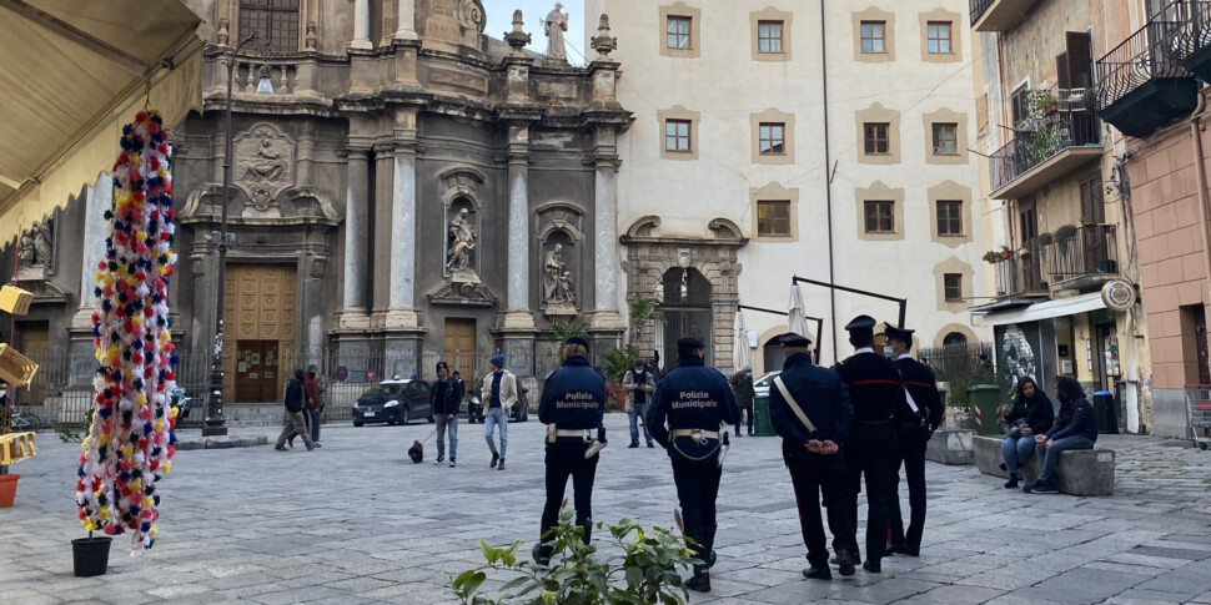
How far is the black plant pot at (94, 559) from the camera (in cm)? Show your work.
Edge pixels: (91, 536), (91, 577)
Physical size ~ 29.6 cm
Apparent size = 577 - 536 = 41 px
Focal length ~ 960 px
Depth = focal length * physical size / apparent size = 960 * 29.6 / 41 = 693.1 cm
